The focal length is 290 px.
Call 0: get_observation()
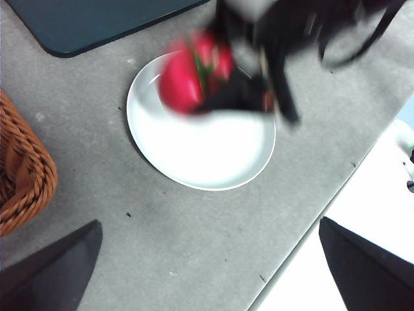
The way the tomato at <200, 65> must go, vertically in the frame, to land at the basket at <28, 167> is down.
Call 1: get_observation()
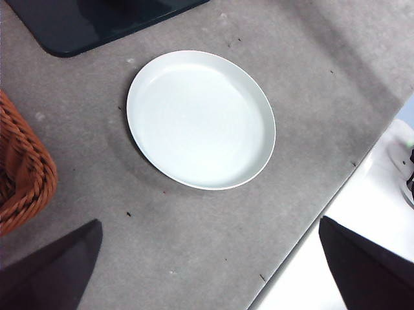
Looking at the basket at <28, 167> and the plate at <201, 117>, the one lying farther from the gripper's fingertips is the plate.
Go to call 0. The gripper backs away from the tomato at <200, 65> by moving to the right.
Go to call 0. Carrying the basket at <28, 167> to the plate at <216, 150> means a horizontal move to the right in the frame.
